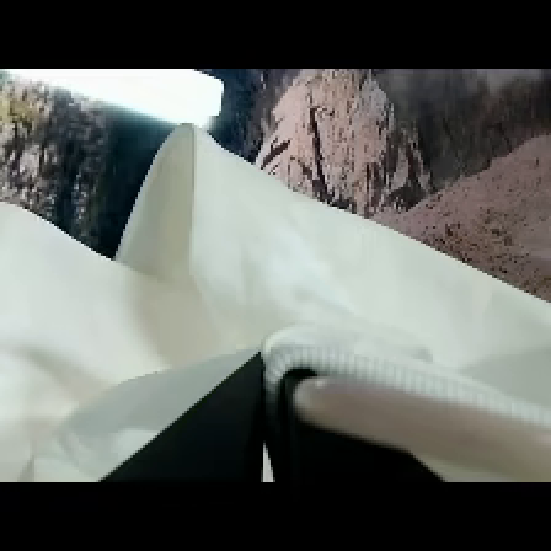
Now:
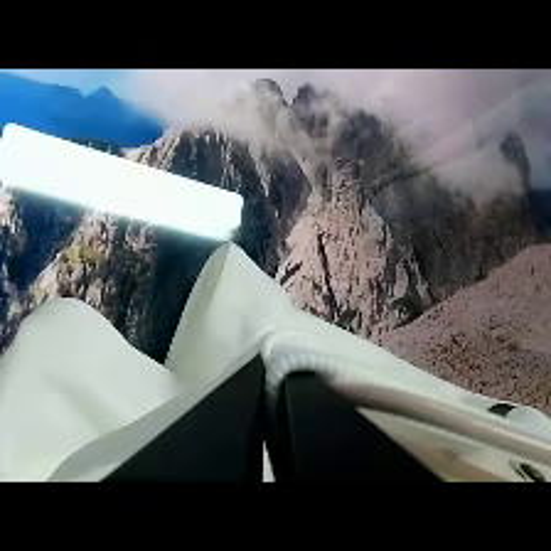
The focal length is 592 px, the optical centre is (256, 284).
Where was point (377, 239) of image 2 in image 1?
[378, 119]
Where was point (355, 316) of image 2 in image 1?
[348, 206]
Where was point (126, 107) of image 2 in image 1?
out of view
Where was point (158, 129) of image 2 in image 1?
out of view
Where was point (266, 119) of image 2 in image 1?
out of view
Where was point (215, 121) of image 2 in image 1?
out of view
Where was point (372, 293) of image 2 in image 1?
[368, 182]
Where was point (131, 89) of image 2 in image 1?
out of view
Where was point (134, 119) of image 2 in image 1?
out of view
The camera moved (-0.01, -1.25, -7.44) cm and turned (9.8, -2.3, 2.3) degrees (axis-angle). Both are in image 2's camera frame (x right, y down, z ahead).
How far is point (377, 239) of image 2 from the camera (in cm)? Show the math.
In image 1: (378, 119)
Lens distortion: small
With the camera's turn undone = (378, 119) rotated by (-9.8, 2.3, -2.3) degrees = (394, 218)
Shift in y = 218 - 239 = -21 px
Pixels from centre = 218 - 284 = -66 px
Depth = (focal length * move down - pixels from centre * move ahead) / shift = (592 * (-1.25) - (-66) * (-7.44)) / (-21) = (-740 - 491.04) / (-21) = -1231.04 / (-21) = 58.6 cm
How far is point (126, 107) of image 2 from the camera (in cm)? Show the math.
In image 1: out of view, so can't triangulate
Depth ≈ 44.6 cm
